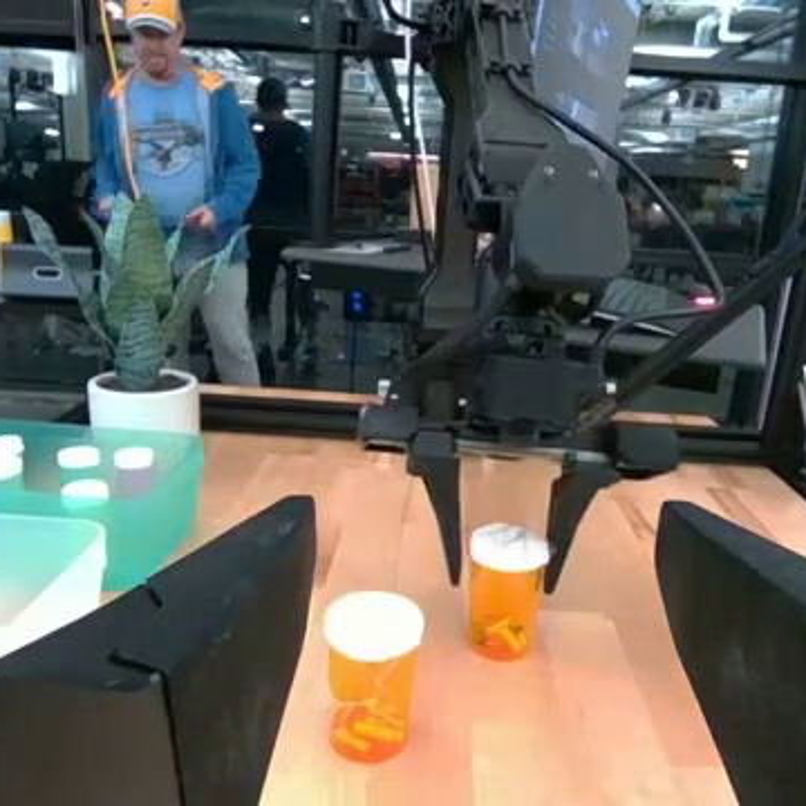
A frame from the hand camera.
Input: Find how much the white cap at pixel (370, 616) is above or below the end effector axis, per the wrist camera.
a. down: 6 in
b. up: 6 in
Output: a.
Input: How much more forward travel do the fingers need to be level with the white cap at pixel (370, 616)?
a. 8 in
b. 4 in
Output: a.
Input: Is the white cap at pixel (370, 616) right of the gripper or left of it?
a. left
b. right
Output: a.
